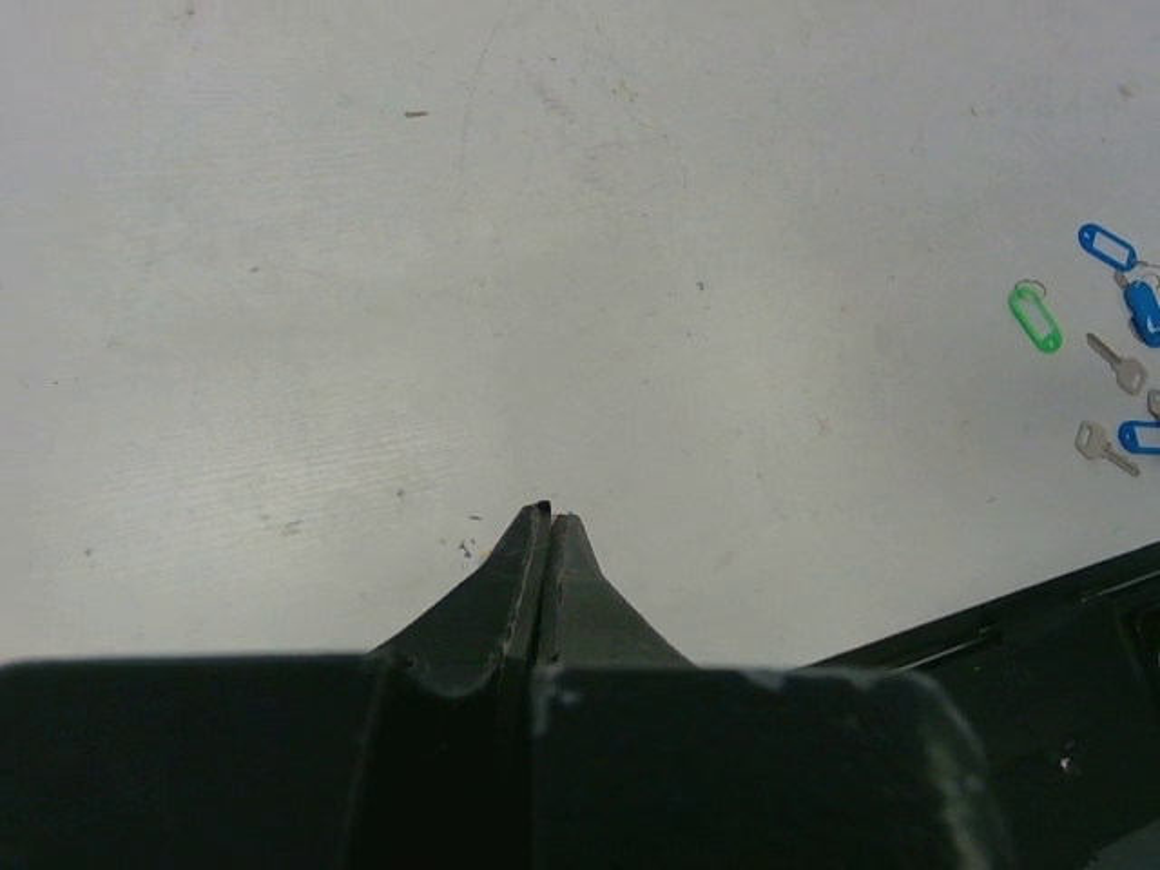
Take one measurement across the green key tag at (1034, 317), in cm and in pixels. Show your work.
True size ~ 5.0 cm
Edge pixels: (1021, 282), (1048, 353)
Apparent size = sqrt((1048 - 1021)**2 + (353 - 282)**2) = 76 px
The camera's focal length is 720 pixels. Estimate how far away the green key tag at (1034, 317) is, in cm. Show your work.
Depth = focal length * true size / apparent size = 720 * 5.0 / 76 = 47.4 cm
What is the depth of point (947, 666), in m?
0.409
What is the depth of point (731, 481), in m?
0.396
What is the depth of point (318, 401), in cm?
35.2
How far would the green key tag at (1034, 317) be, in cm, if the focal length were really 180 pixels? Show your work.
Depth = focal length * true size / apparent size = 180 * 5.0 / 76 = 11.8 cm
